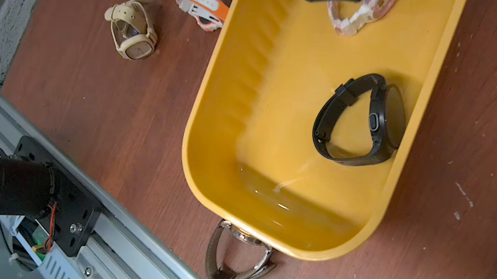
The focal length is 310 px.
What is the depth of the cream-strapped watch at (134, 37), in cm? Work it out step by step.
Actual size ≈ 6.0 cm
Opposite edges: (122, 4), (142, 58)
Size in pixels = sqrt((142 - 122)^2 + (58 - 4)^2) = 58 px
Distance from the camera = focal length * actual size / size in pixels = 310 * 6.0 / 58 = 32.1 cm
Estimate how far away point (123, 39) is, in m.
0.372
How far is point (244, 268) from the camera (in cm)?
28.4
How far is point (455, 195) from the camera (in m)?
0.225
